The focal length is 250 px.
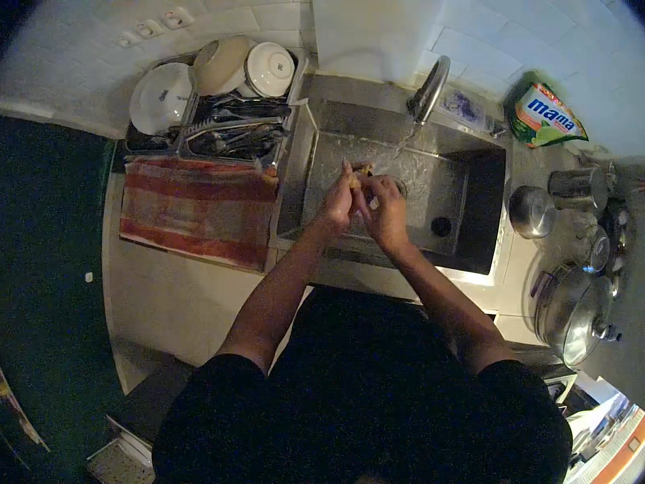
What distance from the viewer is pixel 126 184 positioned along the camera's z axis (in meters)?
0.576

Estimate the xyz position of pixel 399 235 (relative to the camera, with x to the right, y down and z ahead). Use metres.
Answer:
(0.135, -0.011, 0.421)

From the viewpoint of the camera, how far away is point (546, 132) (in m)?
0.384

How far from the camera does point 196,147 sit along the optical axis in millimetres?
500

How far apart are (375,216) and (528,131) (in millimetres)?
505

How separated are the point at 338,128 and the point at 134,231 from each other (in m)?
0.699

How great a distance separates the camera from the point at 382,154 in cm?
73.7

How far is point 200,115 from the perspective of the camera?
47.6 cm

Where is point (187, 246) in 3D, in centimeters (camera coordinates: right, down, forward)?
(-34.4, 0.9, 56.6)

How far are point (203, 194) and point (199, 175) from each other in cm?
4.7

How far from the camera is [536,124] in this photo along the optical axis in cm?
38.7

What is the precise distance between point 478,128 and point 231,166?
615mm

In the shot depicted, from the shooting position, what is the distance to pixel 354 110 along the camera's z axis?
697 mm

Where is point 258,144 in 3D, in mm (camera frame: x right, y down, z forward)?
(-136, -206, 483)

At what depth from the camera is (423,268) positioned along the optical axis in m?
0.414

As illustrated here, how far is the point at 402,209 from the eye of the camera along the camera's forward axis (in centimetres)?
42.5
